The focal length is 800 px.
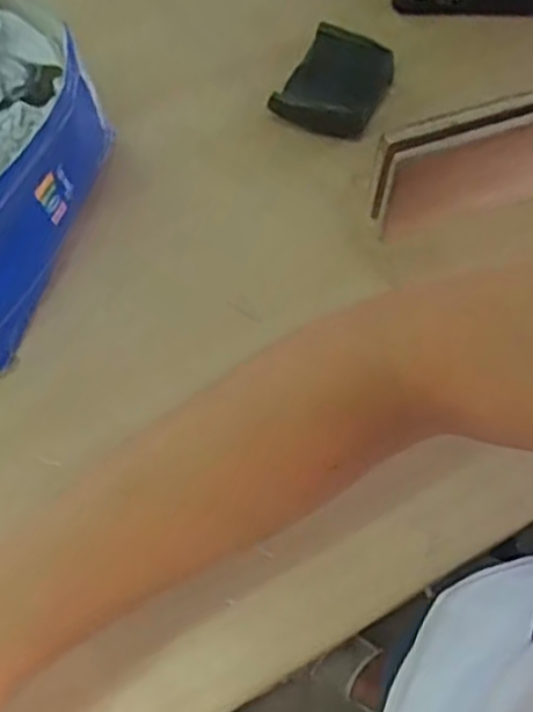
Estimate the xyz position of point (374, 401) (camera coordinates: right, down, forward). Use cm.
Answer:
(3.9, 1.7, 29.0)

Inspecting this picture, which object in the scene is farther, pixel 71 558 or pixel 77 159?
pixel 77 159

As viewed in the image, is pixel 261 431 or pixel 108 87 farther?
pixel 108 87

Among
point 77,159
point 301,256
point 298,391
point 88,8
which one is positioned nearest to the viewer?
point 298,391

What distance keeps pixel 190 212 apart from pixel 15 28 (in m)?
0.172

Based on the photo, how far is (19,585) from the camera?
0.297 metres

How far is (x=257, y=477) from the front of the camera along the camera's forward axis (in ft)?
0.998

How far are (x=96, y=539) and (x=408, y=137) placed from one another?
35.2 centimetres

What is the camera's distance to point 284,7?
693mm

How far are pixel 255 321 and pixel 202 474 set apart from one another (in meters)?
0.304

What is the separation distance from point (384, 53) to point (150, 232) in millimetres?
248

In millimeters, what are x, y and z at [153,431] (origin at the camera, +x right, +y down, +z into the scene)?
(-43, 29, 306)

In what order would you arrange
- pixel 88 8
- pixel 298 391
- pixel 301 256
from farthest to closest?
pixel 88 8, pixel 301 256, pixel 298 391

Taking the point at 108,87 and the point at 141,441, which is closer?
the point at 141,441

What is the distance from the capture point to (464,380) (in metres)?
0.276

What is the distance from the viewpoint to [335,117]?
25.32 inches

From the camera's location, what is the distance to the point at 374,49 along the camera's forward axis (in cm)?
66.6

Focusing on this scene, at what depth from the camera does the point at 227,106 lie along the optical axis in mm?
658

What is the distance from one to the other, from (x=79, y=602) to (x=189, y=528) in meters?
0.049

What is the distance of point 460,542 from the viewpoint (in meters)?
0.538

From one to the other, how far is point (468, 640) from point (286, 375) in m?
0.224

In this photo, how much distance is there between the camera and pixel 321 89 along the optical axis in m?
0.657

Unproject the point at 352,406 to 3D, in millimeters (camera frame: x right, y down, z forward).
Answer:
(31, 18, 291)
